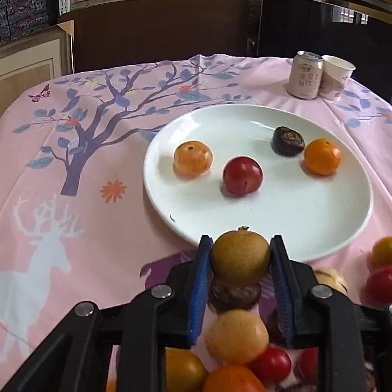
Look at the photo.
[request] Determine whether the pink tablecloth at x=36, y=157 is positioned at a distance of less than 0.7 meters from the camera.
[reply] yes
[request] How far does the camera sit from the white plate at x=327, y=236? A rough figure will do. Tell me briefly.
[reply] The z-distance from the camera to the white plate at x=327, y=236 is 0.23 meters.
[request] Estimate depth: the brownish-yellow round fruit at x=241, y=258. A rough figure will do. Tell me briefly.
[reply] Along the camera's viewing axis, the brownish-yellow round fruit at x=241, y=258 is 0.11 meters out.
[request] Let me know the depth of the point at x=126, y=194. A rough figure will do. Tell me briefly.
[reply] The point at x=126, y=194 appears at a camera distance of 0.28 meters.
